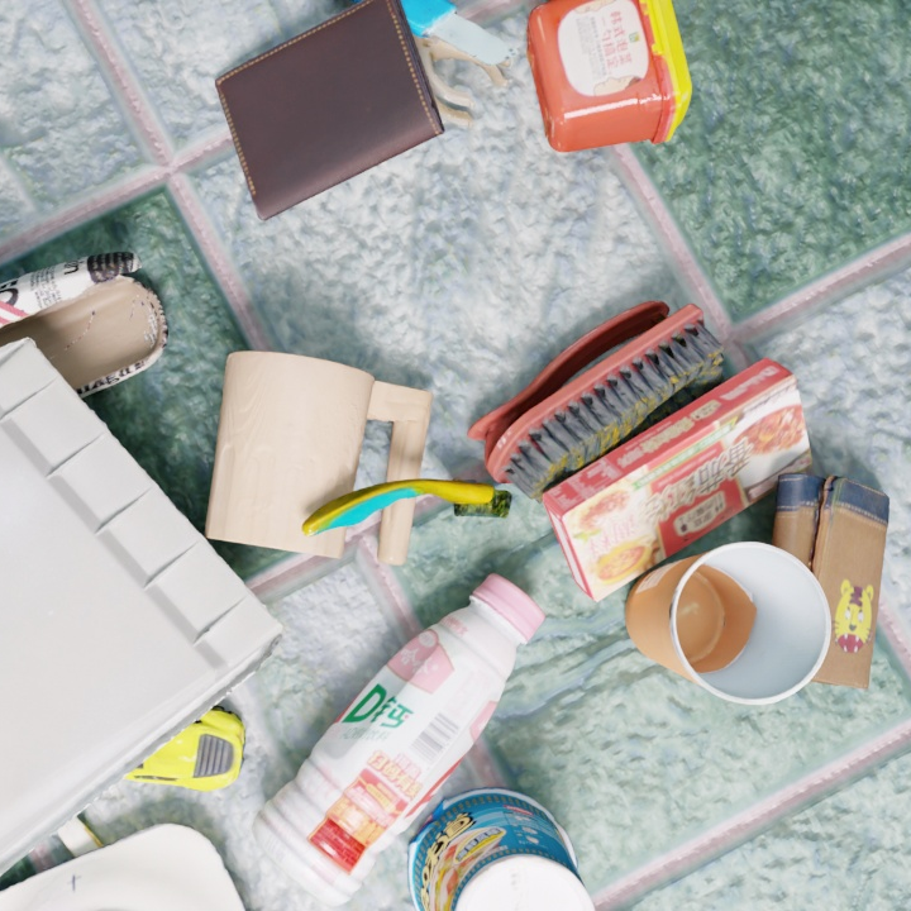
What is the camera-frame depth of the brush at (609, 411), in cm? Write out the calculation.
Opposite edges: (486, 467), (703, 322)
Physical size across the view ≈ 15.0 cm
Apparent size = sqrt((703 - 486)^2 + (467 - 322)^2) = 261 px
Focal length ≈ 1160 px
Distance = focal length * physical size / apparent size = 1160 * 15.0 / 261 = 66.7 cm
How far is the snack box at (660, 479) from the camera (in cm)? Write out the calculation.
Opposite edges: (561, 550), (801, 402)
Physical size across the view ≈ 15.9 cm
Apparent size = sqrt((801 - 561)^2 + (550 - 402)^2) = 282 px
Distance = focal length * physical size / apparent size = 1160 * 15.9 / 282 = 65.4 cm
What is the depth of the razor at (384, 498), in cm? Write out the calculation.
Opposite edges: (310, 516), (512, 497)
Physical size across the view ≈ 11.0 cm
Apparent size = sqrt((512 - 310)^2 + (516 - 497)^2) = 203 px
Distance = focal length * physical size / apparent size = 1160 * 11.0 / 203 = 62.9 cm
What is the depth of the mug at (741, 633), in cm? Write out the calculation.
Opposite edges: (626, 623), (831, 623)
Physical size across the view ≈ 10.9 cm
Apparent size = 831 - 626 = 205 px
Distance = focal length * physical size / apparent size = 1160 * 10.9 / 205 = 61.7 cm
